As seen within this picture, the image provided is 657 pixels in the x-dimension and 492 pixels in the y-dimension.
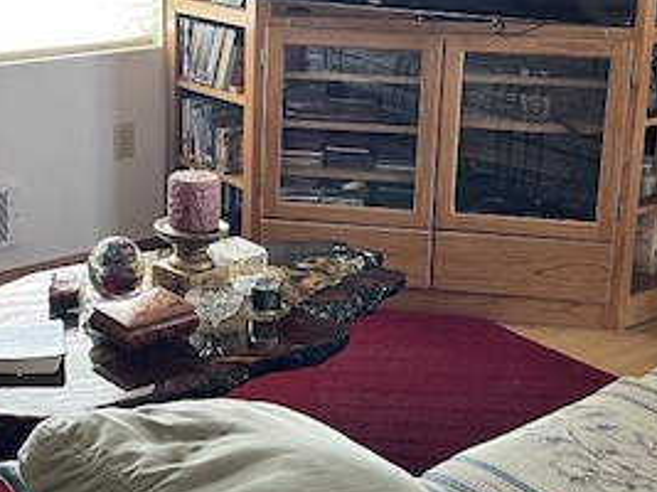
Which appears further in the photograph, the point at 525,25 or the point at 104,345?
the point at 525,25

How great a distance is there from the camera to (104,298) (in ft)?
7.82

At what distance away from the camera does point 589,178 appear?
11.5ft

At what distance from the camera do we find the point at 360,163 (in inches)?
143

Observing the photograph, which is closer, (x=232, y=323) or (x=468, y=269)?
(x=232, y=323)

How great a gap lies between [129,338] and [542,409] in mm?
1274

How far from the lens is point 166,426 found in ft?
4.37

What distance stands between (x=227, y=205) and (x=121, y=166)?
1.20ft

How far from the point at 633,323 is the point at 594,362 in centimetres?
30

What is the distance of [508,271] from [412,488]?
7.72 ft

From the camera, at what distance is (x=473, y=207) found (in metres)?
3.57

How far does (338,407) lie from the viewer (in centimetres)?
305

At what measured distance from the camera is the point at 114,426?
130 cm

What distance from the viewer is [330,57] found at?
3.55 m

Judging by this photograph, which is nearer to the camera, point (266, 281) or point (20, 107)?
point (266, 281)

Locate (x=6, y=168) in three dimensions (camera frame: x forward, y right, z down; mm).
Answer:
(3576, -963, -228)

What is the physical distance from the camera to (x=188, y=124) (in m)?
3.88

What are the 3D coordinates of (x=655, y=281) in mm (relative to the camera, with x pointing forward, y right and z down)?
(3711, 951, 96)

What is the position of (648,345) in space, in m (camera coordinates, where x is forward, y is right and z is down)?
(3.51, 0.87, 0.27)

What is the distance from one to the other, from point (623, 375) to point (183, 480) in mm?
2309

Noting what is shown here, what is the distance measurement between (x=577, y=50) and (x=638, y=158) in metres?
0.35
